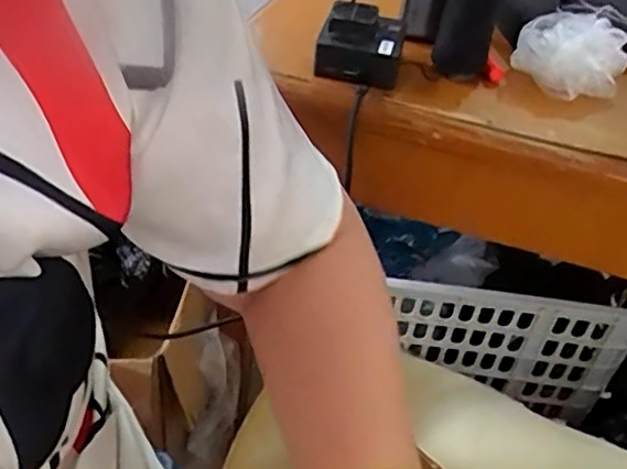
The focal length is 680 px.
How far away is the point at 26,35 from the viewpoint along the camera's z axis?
0.207 m

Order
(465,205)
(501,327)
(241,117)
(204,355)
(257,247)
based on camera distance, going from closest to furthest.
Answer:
(241,117)
(257,247)
(465,205)
(204,355)
(501,327)

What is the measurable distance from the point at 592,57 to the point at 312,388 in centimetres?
41.7

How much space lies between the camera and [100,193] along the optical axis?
234mm

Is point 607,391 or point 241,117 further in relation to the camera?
point 607,391

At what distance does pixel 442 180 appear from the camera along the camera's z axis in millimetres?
595

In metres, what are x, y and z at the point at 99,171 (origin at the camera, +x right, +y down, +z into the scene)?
(-0.073, -0.022, 0.231)

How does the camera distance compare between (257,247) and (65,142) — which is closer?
(65,142)

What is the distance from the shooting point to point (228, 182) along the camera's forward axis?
0.295 metres

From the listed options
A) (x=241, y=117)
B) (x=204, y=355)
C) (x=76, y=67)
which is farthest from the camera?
(x=204, y=355)

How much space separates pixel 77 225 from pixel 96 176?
0.019 m

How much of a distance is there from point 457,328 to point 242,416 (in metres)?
0.304

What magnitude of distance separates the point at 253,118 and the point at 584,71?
39.8 cm

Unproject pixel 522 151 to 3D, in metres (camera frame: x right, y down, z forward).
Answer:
(0.166, -0.066, 0.541)

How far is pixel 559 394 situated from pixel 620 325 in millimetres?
158

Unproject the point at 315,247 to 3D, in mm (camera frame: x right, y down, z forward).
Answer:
(1, 6, 346)

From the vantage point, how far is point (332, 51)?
0.582 metres

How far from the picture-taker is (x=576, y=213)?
562 millimetres

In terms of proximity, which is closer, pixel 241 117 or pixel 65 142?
pixel 65 142

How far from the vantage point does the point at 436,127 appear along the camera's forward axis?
55.8cm

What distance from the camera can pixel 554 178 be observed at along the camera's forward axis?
54.2cm

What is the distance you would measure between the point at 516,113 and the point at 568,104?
0.152ft

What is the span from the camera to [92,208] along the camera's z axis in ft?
0.765
